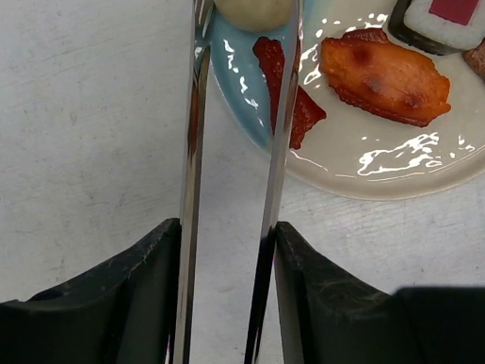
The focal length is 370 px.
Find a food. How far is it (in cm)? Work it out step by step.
Location: (380, 77)
Edges: (322, 41), (442, 113)
Span in the image = sqrt((442 - 322)^2 + (113 - 41)^2) = 140 px
Real span ≈ 7.7 cm
Distance = focal length * real span / span in the image = 370 * 7.7 / 140 = 20.4 cm
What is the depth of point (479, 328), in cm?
3.1
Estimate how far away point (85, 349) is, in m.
0.061
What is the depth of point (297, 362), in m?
0.090
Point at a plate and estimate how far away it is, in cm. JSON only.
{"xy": [357, 155], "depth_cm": 23.1}
